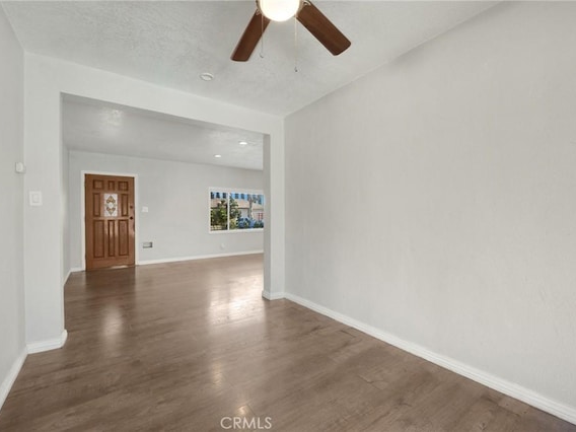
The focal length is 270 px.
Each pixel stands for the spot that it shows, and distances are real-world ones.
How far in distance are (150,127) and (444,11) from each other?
375cm

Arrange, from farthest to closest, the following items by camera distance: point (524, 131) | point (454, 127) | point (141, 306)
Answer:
point (141, 306) → point (454, 127) → point (524, 131)

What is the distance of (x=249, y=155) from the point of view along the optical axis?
5934mm

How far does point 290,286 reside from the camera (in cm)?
370

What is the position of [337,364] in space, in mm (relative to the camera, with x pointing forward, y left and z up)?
(2111, -380, -1170)

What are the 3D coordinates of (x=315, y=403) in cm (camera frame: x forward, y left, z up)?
(168, -17, -117)

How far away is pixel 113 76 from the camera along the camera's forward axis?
2474 millimetres

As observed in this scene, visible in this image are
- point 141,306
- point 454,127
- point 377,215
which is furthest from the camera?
point 141,306

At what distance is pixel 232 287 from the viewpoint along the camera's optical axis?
428 centimetres

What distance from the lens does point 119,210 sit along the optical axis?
19.2ft

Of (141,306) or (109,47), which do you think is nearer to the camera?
(109,47)

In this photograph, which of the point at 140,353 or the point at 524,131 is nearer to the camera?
the point at 524,131

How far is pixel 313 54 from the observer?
2.29 metres

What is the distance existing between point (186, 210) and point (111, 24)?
16.9ft

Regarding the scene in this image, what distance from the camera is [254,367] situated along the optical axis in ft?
6.72

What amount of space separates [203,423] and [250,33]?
2251 millimetres

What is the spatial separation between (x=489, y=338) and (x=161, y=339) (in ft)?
8.73

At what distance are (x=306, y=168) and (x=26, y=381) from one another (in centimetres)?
316

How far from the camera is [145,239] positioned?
240 inches

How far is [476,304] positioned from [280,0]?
2260 mm

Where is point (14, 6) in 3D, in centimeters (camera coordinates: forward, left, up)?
(168, 181, 138)

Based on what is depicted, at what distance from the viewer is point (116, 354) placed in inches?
85.9
